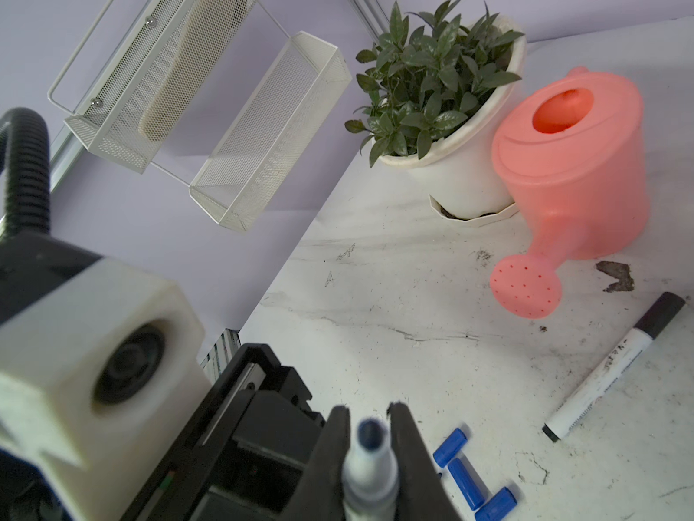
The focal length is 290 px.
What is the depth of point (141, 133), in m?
0.392
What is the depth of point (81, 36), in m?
0.420
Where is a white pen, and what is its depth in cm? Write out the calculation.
Location: (668, 305)
Endpoints: (548, 437), (677, 295)
Size in the image = sqrt((677 - 548)^2 + (437 - 295)^2) = 192 px
Physical size ≈ 13.7 cm
Depth = focal length * physical size / size in the image = 290 * 13.7 / 192 = 20.7 cm
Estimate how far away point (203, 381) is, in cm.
12.3
